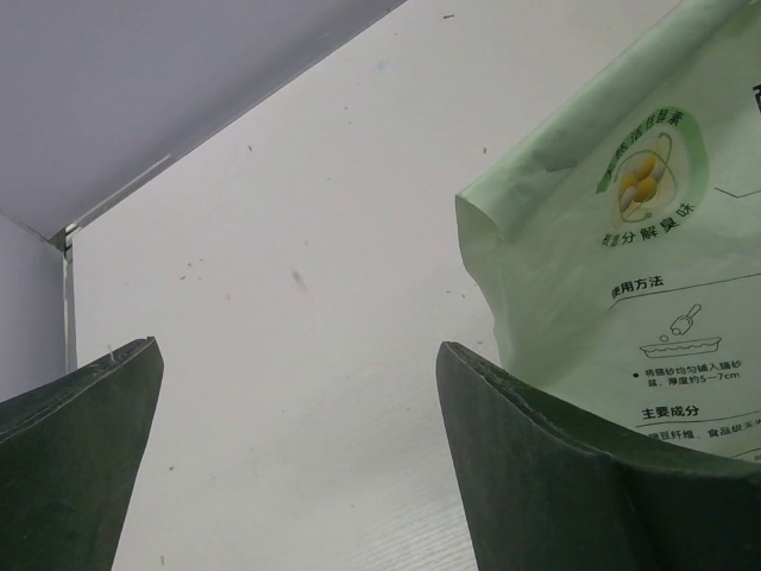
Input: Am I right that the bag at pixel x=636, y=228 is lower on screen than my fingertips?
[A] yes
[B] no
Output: B
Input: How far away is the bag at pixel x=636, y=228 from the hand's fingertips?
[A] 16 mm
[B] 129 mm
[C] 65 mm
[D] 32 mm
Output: B
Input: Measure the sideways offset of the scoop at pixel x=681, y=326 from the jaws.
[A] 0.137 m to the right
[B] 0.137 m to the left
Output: A
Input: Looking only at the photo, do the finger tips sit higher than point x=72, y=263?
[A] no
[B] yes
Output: A
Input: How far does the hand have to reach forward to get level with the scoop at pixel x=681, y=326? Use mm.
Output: 27 mm
